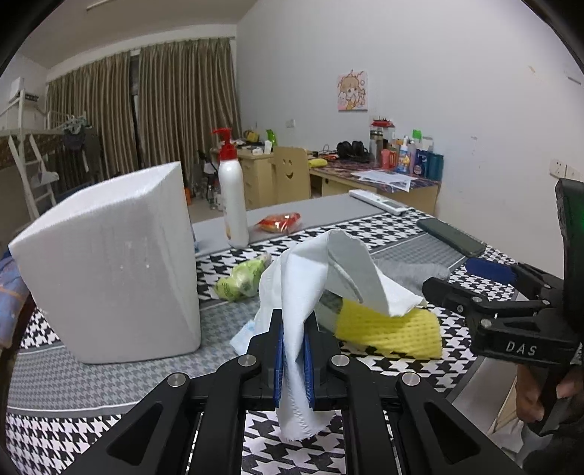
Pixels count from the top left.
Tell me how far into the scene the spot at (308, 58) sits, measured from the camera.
roughly 1.64 meters
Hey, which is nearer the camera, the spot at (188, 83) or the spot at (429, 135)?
the spot at (429, 135)
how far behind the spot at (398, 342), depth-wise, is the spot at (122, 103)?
roughly 2.16 meters
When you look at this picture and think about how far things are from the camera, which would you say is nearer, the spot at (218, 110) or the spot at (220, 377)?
the spot at (220, 377)
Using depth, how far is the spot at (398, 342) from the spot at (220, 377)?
roughly 0.18 meters
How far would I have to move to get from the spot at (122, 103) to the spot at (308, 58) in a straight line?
roughly 2.84 meters
